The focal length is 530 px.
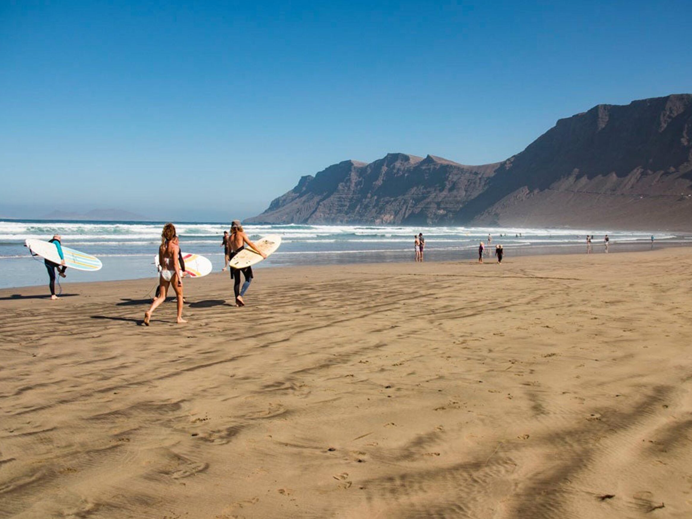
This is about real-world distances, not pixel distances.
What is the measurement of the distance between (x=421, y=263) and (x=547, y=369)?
1769 centimetres

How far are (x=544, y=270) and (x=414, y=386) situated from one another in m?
15.1

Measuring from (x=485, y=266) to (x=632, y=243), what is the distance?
98.2ft

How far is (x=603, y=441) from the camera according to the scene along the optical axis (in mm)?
3568

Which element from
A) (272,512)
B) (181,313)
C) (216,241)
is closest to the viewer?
(272,512)

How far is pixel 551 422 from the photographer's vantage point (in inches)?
155

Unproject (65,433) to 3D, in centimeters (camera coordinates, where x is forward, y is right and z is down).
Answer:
(384, -204, 126)

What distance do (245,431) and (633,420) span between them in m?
2.82

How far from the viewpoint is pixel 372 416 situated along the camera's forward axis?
4140 millimetres

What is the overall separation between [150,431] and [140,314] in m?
5.90

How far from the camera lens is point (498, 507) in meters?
2.77

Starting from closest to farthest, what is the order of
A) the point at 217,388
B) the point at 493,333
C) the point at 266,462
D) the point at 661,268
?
the point at 266,462, the point at 217,388, the point at 493,333, the point at 661,268

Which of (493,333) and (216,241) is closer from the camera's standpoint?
(493,333)

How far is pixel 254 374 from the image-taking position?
17.5 ft

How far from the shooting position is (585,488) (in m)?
2.95

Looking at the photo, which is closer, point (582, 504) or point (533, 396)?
point (582, 504)

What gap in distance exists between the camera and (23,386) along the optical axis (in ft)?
16.4

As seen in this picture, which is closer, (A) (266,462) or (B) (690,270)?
(A) (266,462)

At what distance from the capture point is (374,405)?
4.39m

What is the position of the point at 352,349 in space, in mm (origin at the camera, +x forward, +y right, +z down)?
(6407, 82, 1076)

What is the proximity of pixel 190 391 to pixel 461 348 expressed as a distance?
10.4 feet

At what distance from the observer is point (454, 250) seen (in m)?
34.8

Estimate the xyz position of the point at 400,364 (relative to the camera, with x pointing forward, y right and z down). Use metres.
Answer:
(5.68, 0.57, 1.12)
